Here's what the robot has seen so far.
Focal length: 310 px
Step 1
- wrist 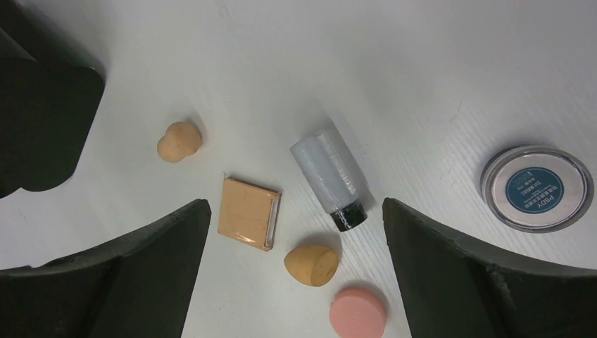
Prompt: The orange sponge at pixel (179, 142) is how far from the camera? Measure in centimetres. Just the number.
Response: 32.3

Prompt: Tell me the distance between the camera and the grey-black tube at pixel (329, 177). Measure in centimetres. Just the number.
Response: 26.9

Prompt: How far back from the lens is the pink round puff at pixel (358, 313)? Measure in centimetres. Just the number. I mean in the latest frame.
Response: 29.7

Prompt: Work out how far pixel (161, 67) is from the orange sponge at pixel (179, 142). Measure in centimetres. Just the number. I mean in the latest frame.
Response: 10.0

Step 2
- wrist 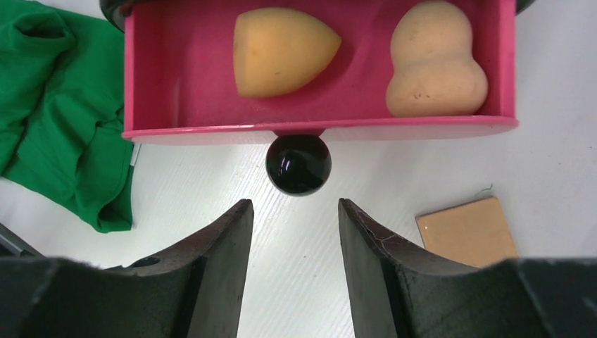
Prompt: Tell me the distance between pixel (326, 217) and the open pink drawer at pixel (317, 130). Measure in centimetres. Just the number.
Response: 17.2

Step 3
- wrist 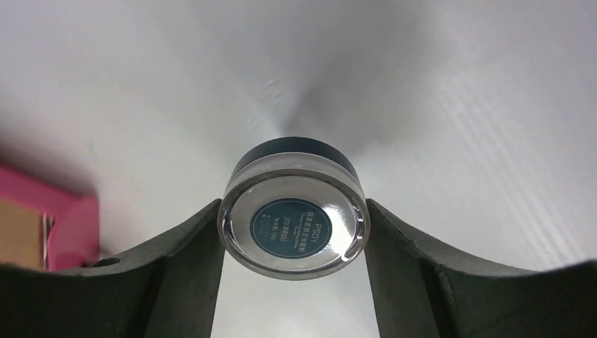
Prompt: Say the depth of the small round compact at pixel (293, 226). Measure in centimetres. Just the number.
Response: 12.3

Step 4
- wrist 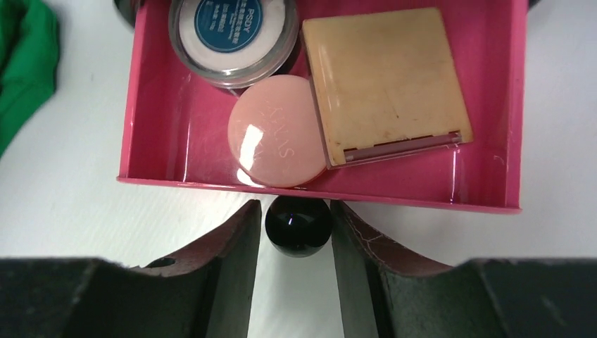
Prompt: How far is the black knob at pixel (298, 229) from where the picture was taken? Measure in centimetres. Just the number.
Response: 12.2

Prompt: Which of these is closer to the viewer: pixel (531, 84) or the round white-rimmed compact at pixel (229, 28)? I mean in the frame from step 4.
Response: round white-rimmed compact at pixel (229, 28)

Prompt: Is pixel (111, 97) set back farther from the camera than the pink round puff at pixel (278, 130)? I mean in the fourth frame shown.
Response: yes

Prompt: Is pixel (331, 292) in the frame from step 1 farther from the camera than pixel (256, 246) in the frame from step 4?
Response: yes

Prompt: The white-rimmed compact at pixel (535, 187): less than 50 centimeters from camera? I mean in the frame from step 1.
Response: yes

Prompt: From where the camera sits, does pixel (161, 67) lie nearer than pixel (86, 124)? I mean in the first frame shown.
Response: yes

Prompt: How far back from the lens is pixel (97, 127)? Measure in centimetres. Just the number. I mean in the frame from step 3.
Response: 22.1

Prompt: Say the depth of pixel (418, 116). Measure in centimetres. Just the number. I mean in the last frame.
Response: 12.9

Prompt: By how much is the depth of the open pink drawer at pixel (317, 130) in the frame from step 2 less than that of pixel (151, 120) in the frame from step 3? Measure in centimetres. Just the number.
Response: 7.5

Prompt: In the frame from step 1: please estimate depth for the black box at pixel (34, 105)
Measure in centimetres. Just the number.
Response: 33.7

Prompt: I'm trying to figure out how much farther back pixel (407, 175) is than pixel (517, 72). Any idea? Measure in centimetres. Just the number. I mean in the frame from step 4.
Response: 2.9

